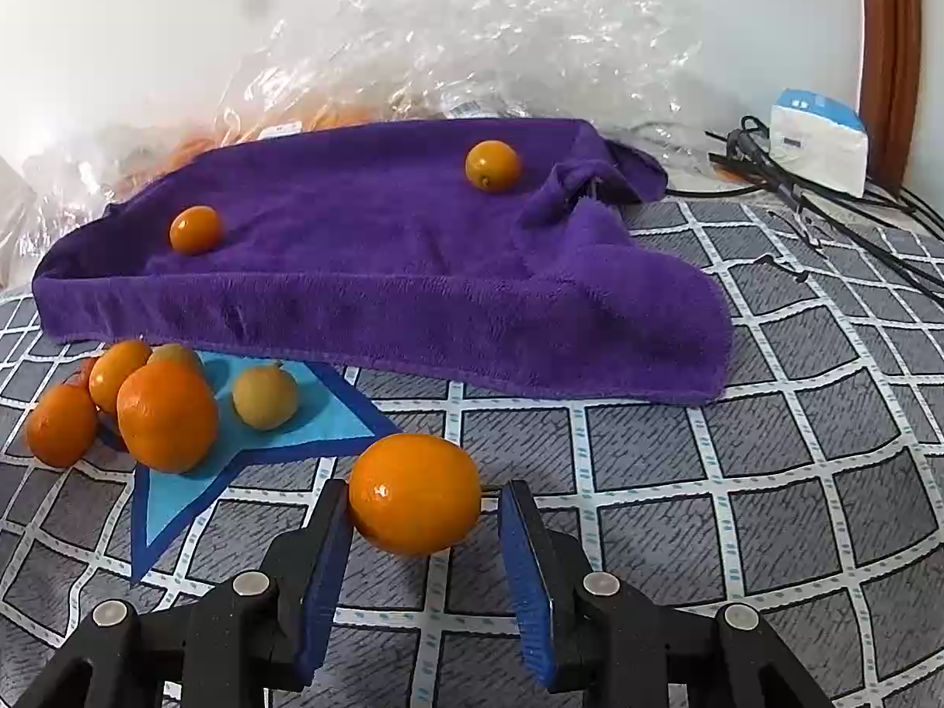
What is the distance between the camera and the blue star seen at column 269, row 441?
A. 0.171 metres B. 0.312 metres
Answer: A. 0.171 metres
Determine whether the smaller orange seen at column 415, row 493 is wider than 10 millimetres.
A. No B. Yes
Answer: B. Yes
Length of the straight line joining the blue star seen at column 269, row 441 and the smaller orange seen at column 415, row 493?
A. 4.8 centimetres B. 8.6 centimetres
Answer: B. 8.6 centimetres
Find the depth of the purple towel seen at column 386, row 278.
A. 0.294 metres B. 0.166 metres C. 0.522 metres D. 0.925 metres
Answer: B. 0.166 metres
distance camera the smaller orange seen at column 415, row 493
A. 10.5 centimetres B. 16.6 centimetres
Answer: A. 10.5 centimetres
